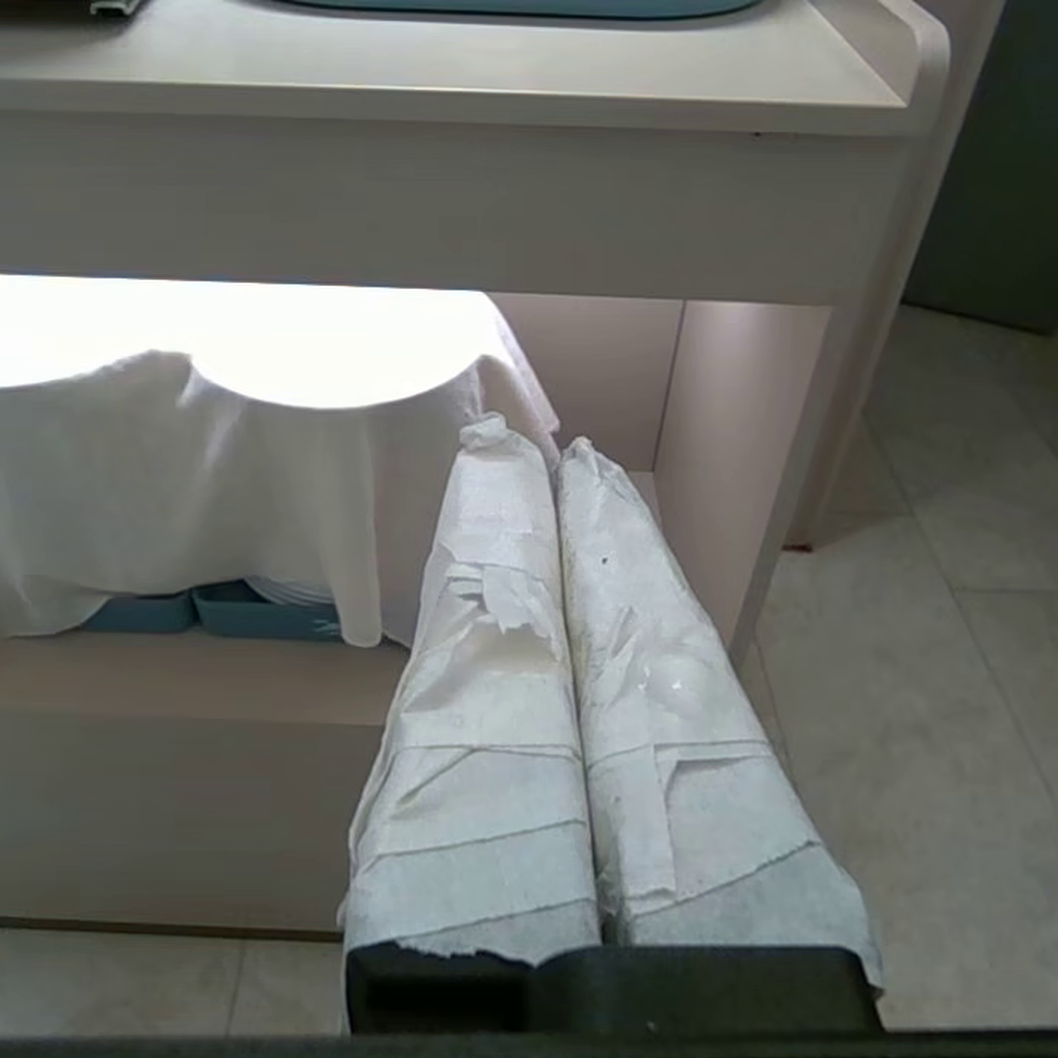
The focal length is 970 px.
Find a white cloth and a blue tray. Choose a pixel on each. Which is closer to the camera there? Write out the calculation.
White cloth: pixel (133, 436), depth ≈ 75.4 cm
Blue tray: pixel (133, 611), depth ≈ 85.9 cm
Comparison: 75.4 < 85.9
Closer to the camera: white cloth
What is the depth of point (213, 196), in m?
0.505
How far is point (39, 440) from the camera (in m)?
0.750
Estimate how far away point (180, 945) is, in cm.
108.6
